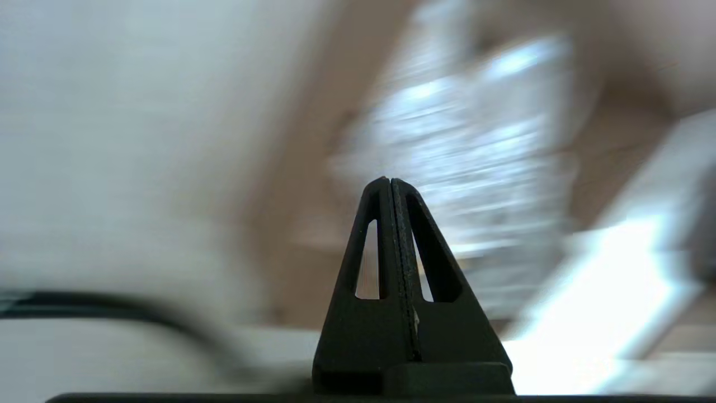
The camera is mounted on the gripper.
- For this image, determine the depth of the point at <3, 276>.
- I'd estimate 223 mm.
